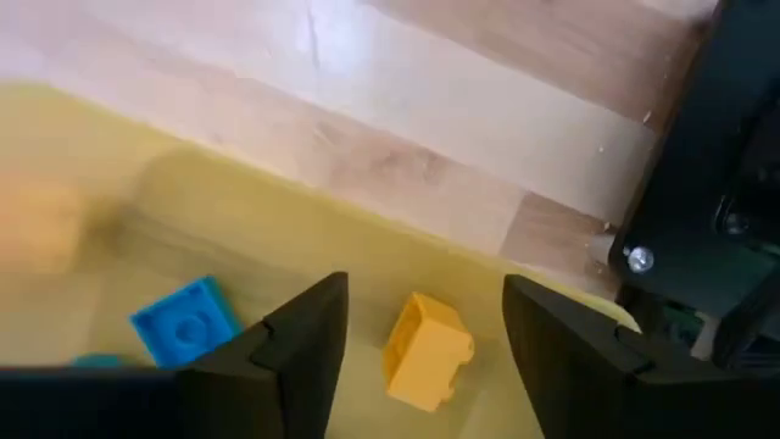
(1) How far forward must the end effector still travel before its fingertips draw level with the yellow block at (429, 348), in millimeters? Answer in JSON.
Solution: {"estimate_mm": 20}
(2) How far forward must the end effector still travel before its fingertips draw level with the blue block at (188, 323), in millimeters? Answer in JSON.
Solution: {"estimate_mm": 33}
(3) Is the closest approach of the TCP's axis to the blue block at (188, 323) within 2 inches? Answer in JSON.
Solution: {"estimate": false}
